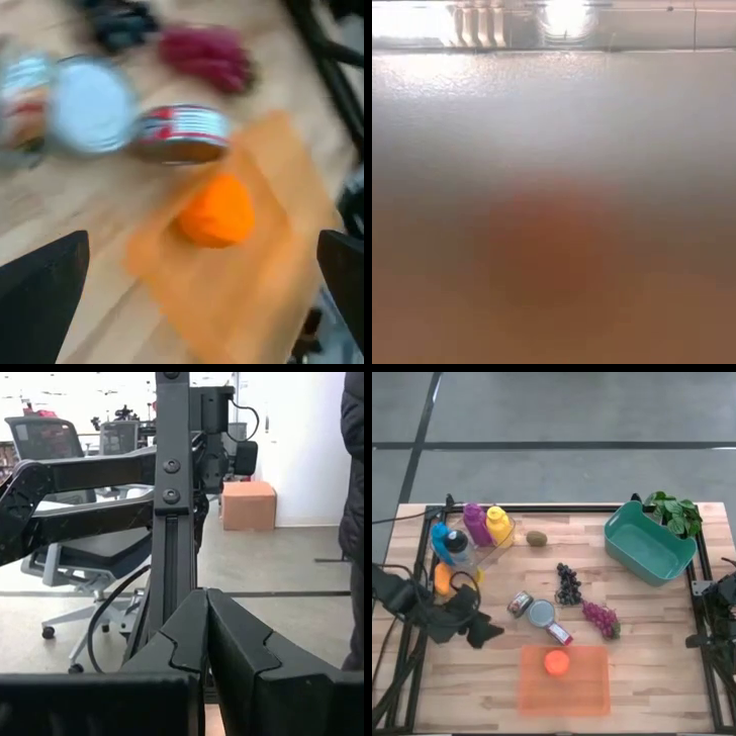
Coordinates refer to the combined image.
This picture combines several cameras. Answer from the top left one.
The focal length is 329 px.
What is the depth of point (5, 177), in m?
0.251
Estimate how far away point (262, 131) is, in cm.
42.7
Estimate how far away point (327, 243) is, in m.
0.103
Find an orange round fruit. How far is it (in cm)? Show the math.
Position in the image: (216, 210)
Opposite edges: (197, 244), (246, 188)
Apparent size = sqrt((246 - 197)^2 + (244 - 188)^2) = 74 px
Actual size: about 7.6 cm
Distance = focal length * actual size / apparent size = 329 * 7.6 / 74 = 33.8 cm
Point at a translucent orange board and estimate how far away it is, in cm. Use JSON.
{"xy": [256, 293], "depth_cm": 39.5}
